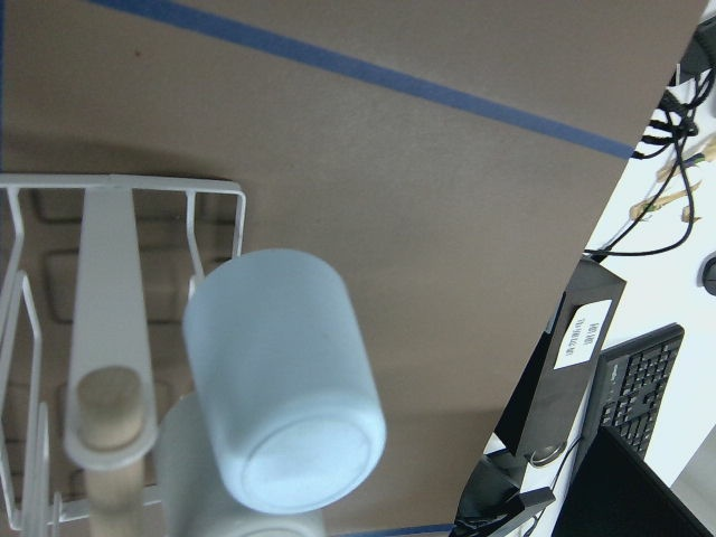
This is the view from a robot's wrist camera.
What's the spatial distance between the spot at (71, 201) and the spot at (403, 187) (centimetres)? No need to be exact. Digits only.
19
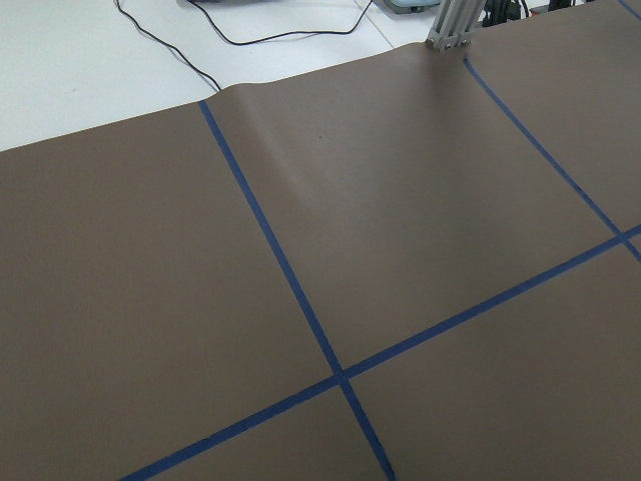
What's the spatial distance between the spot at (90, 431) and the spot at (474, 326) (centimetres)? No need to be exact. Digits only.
38
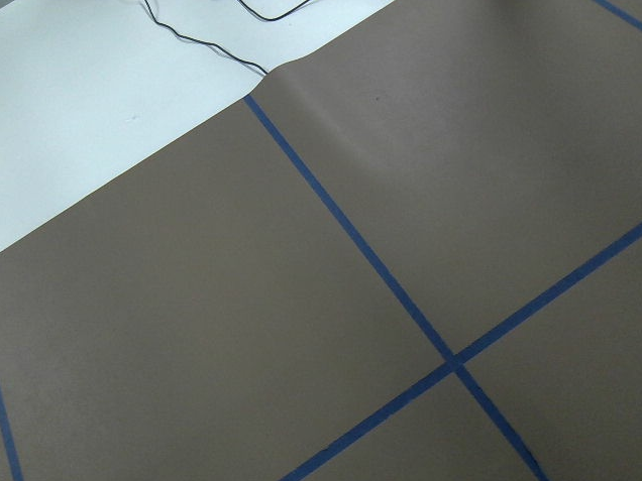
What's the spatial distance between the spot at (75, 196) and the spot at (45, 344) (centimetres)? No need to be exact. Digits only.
29
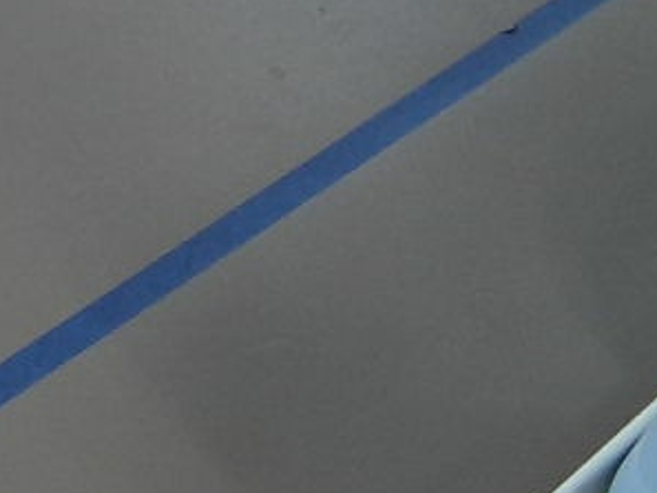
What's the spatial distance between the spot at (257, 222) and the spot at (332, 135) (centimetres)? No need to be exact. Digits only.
3
